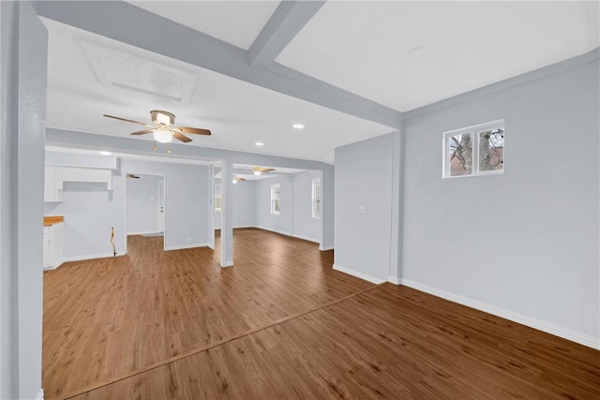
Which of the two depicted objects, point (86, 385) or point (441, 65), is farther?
point (441, 65)

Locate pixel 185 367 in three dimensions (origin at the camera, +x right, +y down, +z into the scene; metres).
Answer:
(-0.92, 1.35, 1.82)

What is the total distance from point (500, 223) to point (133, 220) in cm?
1010

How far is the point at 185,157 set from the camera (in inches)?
187

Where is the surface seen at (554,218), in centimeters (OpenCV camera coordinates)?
(246, 18, 219)

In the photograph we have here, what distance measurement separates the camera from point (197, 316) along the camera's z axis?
8.91 ft

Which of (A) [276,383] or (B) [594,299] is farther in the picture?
(B) [594,299]

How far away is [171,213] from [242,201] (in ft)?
15.0

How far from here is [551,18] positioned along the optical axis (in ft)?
5.31

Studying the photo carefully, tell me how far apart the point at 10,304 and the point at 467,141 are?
419 centimetres

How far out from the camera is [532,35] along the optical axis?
1.78 meters

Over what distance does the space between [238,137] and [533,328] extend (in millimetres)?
4491

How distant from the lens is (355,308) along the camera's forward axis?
280cm

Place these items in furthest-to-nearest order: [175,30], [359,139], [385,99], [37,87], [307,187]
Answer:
1. [307,187]
2. [359,139]
3. [385,99]
4. [175,30]
5. [37,87]

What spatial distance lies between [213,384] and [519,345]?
8.77 feet

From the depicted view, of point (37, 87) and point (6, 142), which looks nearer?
point (6, 142)

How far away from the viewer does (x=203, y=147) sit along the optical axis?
15.1 feet

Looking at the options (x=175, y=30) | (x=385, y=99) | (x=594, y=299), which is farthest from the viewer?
(x=385, y=99)

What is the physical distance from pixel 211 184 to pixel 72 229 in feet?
10.4

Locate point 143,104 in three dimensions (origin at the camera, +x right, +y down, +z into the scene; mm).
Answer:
(-1752, -1073, 2537)

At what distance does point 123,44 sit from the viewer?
4.98 feet

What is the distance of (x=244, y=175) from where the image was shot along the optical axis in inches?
372

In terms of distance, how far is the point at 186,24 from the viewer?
5.41 feet
